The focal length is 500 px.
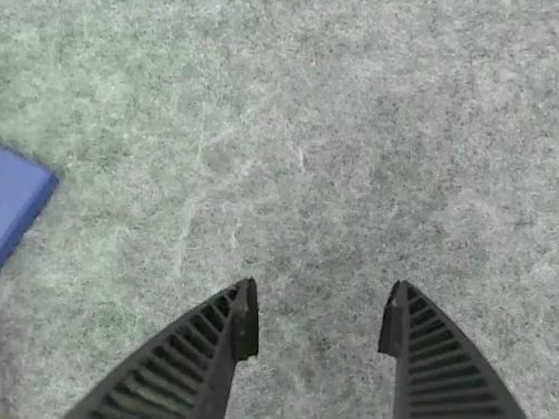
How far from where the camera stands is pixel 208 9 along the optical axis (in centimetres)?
22.1

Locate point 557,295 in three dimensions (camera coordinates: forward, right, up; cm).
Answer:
(19.0, 10.4, -3.2)

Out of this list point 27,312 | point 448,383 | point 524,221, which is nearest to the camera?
point 448,383

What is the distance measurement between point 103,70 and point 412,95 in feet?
0.424

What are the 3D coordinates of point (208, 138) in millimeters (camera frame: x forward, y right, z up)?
(200, -28, 28)

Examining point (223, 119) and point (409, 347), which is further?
point (223, 119)

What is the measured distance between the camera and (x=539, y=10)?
230mm

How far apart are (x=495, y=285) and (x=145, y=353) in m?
0.141

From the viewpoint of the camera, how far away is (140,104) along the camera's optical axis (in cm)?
20.4

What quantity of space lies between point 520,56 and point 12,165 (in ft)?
0.698

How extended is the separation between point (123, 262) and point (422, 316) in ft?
0.364

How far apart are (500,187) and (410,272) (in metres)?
0.053

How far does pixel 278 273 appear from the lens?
0.185 metres

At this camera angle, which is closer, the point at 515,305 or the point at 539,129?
the point at 515,305

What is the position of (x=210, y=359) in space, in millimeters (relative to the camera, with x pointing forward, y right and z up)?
(101, -14, -30)

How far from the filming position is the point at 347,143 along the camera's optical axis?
0.668 ft

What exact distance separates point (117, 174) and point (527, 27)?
0.621ft

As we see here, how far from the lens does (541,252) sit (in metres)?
0.195

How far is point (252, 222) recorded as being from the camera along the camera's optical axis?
19.0 centimetres

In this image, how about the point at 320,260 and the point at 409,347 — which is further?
the point at 320,260

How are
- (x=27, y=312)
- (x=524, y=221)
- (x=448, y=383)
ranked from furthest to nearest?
(x=524, y=221) > (x=27, y=312) > (x=448, y=383)

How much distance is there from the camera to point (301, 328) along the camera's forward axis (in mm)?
179

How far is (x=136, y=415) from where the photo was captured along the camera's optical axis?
0.087 metres
